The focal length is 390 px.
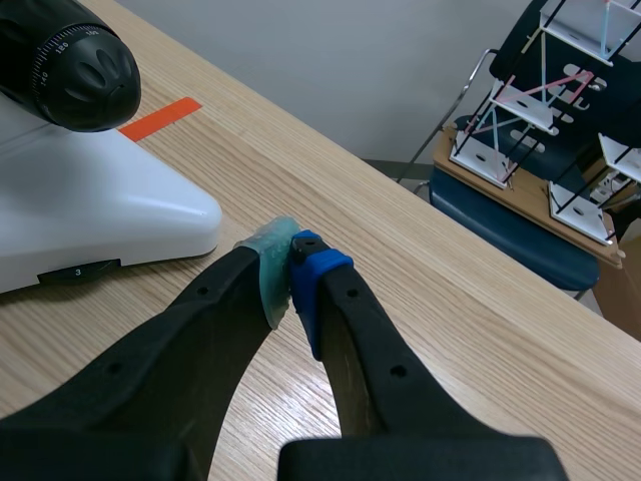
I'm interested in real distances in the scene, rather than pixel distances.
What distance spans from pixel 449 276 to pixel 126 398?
0.331 m

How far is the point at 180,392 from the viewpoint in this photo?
77 millimetres

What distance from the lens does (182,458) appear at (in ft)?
0.149

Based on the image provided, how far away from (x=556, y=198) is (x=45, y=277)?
115.2 cm

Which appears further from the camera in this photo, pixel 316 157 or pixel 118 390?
pixel 316 157

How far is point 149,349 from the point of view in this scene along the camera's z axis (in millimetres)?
71

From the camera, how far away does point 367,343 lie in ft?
0.253

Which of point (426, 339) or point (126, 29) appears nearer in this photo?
point (426, 339)

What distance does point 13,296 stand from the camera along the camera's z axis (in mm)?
238

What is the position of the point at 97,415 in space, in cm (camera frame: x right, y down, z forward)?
(-3.4, 2.6, 5.8)

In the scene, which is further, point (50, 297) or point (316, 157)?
point (316, 157)

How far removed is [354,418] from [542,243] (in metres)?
1.085

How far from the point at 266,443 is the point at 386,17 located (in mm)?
1078

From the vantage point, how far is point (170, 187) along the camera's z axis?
0.263m

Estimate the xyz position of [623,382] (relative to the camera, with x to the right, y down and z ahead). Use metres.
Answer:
(0.267, 0.130, 0.348)

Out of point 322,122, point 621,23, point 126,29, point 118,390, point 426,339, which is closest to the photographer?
point 118,390

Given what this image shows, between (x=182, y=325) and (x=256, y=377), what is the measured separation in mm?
190

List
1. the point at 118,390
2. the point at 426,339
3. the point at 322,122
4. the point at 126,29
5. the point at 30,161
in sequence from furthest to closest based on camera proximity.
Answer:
the point at 322,122, the point at 126,29, the point at 426,339, the point at 30,161, the point at 118,390

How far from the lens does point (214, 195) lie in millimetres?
329

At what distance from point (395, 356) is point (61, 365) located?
0.229m

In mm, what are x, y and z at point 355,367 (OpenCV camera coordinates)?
(6, 25, 77)

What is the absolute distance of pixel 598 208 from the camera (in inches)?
42.08

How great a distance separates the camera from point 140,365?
0.222ft
